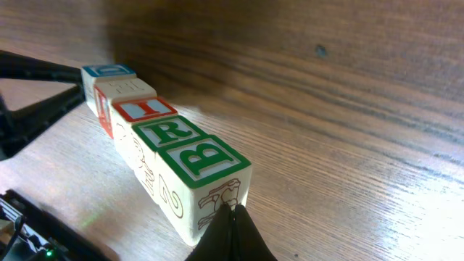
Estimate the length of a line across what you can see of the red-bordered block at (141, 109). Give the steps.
Actual size: about 2.7 cm
Edge pixels: (119, 113), (169, 105)
Size in the image = sqrt((169 - 119)^2 + (113 - 105)^2) = 51 px
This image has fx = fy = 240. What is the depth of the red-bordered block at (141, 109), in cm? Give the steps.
Depth = focal length * actual size / size in the image = 240 * 2.7 / 51 = 12.7 cm
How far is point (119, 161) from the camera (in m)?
0.244
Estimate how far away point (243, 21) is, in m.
0.131
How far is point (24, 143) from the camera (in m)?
0.156
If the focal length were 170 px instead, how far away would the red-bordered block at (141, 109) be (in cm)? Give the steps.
Depth = focal length * actual size / size in the image = 170 * 2.7 / 51 = 9.0 cm
